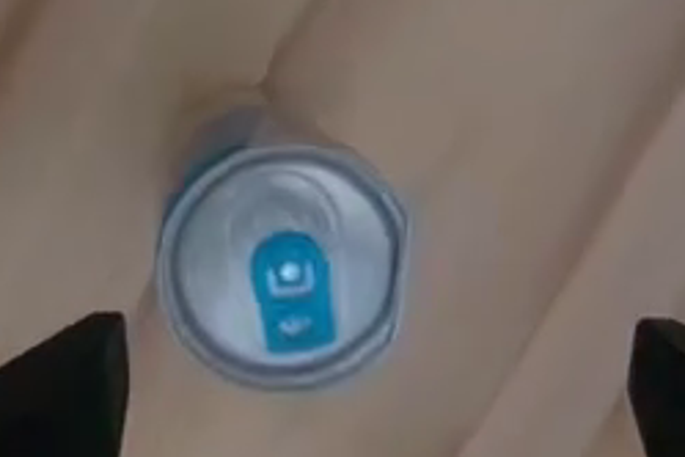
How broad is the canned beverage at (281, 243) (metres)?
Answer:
0.051 metres
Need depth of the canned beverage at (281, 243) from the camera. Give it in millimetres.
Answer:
The camera is 173 millimetres from the canned beverage at (281, 243).
